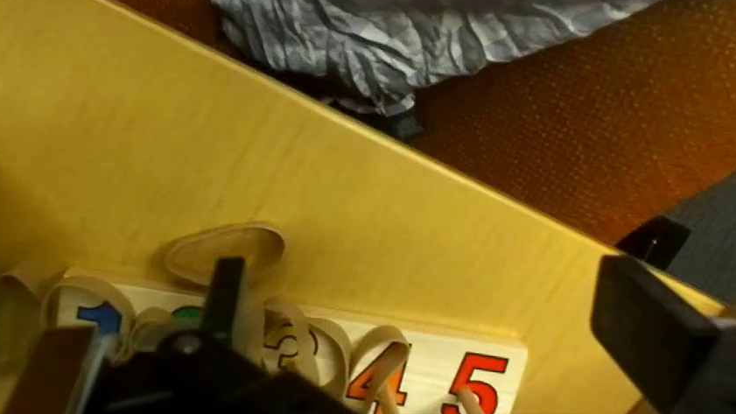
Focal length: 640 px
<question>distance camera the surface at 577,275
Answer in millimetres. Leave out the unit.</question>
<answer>314</answer>
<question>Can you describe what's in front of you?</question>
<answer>A pale wooden board with colorful numbers sits on a yellowish wooden surface with tan rubber bands on and around it, and there is orange-brown fabric and crumpled grey material beyond the edge.</answer>
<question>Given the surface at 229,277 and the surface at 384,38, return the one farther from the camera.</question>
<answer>surface at 384,38</answer>
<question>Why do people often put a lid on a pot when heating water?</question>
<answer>A lid traps heat, so the water boils sooner and uses less energy.</answer>
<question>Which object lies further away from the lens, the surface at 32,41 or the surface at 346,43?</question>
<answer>surface at 346,43</answer>
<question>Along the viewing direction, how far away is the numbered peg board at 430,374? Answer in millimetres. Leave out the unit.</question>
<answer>308</answer>
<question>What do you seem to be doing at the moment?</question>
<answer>I seem to be handling tan rubber bands on or around a numbered wooden board.</answer>
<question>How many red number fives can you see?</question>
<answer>Just one.</answer>
